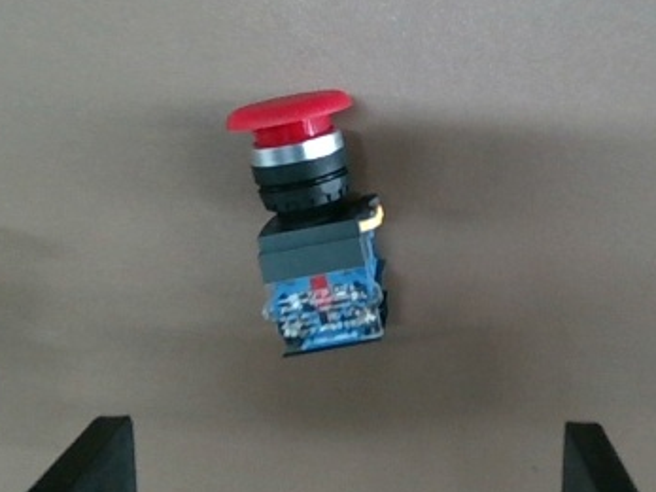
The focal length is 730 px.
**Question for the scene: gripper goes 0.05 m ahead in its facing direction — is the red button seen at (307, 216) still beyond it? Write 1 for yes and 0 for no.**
1

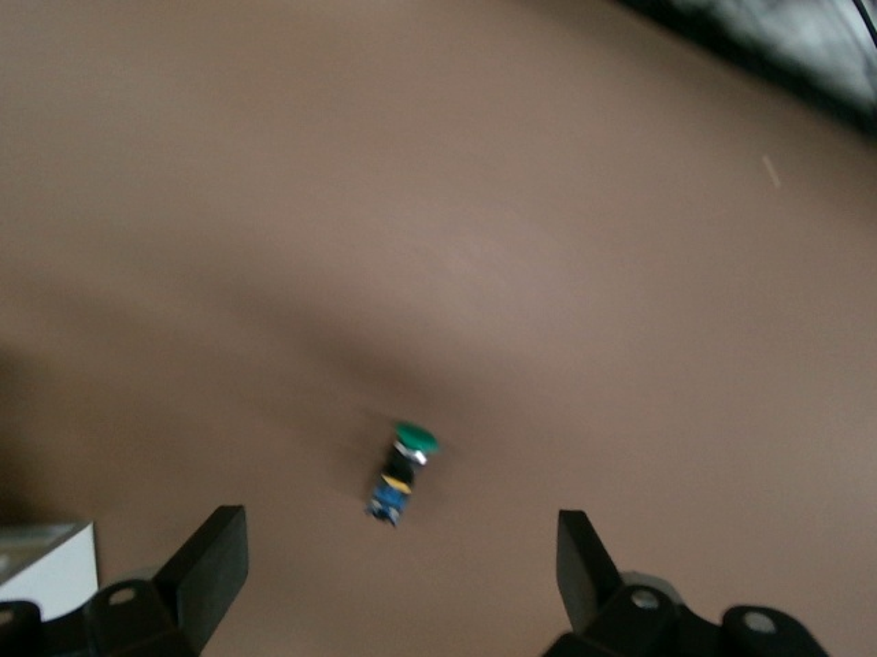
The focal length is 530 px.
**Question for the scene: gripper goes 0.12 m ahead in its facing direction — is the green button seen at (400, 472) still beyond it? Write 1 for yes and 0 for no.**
1

